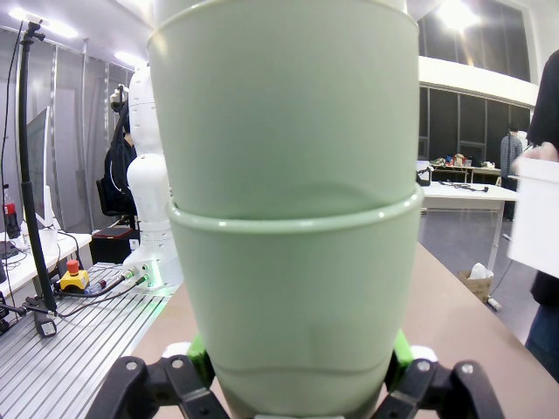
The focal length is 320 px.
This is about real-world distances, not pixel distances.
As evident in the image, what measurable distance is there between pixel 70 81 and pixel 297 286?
4.62m

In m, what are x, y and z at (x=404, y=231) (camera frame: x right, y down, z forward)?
(0.030, 0.003, 0.072)

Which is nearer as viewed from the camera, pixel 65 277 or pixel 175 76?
pixel 175 76

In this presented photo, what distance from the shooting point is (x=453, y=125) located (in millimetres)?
5477

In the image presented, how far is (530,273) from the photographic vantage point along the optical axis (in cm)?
250.7

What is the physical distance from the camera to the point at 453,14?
13.266 ft

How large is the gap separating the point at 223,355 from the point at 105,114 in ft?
16.82

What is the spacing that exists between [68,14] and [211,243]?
395.1 cm

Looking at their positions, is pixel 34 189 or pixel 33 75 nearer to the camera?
pixel 34 189

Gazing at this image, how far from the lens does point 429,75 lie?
5199 mm

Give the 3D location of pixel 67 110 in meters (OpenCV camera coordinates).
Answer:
(-2.809, -1.432, 3.278)

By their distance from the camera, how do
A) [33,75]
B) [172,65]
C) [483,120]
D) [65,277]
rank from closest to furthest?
[172,65]
[65,277]
[33,75]
[483,120]

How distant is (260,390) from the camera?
8.4 centimetres

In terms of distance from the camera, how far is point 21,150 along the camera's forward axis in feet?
1.46

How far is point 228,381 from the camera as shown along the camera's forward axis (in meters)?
0.09

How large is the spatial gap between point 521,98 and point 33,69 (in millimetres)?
8181

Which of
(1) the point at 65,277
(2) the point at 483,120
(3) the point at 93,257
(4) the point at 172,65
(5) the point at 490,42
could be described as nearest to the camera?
(4) the point at 172,65

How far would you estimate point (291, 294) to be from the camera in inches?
2.70

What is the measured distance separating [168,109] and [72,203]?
14.740 ft

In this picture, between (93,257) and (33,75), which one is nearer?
(93,257)

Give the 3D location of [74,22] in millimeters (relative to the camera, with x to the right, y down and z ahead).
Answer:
(-2388, -2286, 2527)

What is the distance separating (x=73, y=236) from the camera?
39.34 inches

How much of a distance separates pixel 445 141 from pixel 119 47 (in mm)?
6086
